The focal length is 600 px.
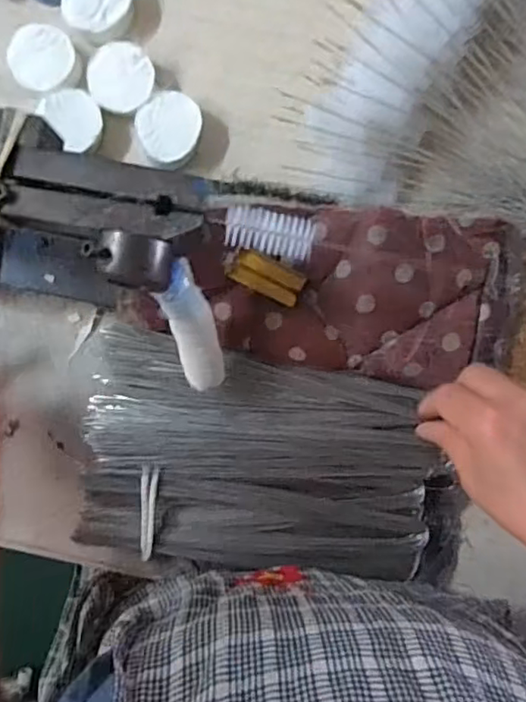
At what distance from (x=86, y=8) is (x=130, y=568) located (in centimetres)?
40.6

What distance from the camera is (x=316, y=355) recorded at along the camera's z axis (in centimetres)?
40.2

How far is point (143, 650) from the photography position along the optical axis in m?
0.271

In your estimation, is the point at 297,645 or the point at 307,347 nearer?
the point at 297,645

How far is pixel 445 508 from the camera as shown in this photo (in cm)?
43.0

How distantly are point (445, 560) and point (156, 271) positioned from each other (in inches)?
11.73

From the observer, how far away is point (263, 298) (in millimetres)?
394

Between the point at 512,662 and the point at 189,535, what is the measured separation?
0.236 meters

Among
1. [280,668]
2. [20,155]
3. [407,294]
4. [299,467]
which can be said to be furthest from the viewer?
[299,467]

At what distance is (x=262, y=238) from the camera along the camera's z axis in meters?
0.312

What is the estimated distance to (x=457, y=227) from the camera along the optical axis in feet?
1.268

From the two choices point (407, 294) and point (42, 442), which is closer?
point (407, 294)

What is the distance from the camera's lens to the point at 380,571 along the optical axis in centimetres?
42.8

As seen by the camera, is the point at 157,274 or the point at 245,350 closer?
the point at 157,274

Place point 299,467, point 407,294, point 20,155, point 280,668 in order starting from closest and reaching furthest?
point 280,668 < point 20,155 < point 407,294 < point 299,467

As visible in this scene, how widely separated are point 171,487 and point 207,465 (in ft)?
0.099

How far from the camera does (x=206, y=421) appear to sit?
0.422 metres

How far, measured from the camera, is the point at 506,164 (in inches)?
17.35

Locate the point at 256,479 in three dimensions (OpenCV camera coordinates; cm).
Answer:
(-0.5, 9.3, 42.6)

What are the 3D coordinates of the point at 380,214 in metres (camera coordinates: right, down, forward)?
(0.074, -0.085, 0.381)

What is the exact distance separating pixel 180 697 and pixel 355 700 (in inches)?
2.89

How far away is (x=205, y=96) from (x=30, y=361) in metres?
0.239

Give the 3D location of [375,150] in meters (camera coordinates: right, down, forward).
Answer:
(0.078, -0.137, 0.423)
